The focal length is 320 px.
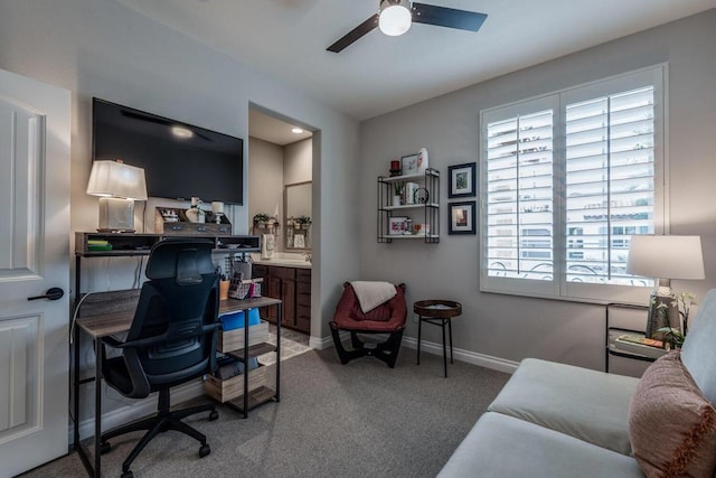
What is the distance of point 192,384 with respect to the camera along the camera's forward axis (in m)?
2.47

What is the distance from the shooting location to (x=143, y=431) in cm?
206

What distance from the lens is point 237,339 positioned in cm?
234

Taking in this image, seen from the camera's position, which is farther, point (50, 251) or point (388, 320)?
point (388, 320)

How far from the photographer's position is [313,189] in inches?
145

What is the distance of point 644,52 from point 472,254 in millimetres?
1978

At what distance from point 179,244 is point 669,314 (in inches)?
114

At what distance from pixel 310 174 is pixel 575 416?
165 inches

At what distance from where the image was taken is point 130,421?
84.1 inches

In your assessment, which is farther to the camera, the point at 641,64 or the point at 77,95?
the point at 641,64

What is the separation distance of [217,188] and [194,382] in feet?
5.00

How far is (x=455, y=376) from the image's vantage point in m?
2.86

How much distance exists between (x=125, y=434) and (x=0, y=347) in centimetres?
86

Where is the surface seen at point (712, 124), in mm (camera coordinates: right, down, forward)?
(2347, -757, 2129)

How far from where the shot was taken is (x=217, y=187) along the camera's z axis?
8.56 ft

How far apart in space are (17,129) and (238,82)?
1.57 meters

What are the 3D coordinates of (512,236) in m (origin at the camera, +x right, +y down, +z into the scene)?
(1.40, -0.02, 2.90)

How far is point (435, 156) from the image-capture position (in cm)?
344

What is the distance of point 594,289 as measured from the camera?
8.22ft

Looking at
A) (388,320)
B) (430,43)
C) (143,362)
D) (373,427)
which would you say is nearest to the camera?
(143,362)

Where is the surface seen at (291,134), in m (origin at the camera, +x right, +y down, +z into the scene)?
(-0.97, -1.51, 4.66)

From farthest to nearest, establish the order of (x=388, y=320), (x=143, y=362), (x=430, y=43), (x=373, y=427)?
(x=388, y=320), (x=430, y=43), (x=373, y=427), (x=143, y=362)

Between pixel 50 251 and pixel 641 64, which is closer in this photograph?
pixel 50 251
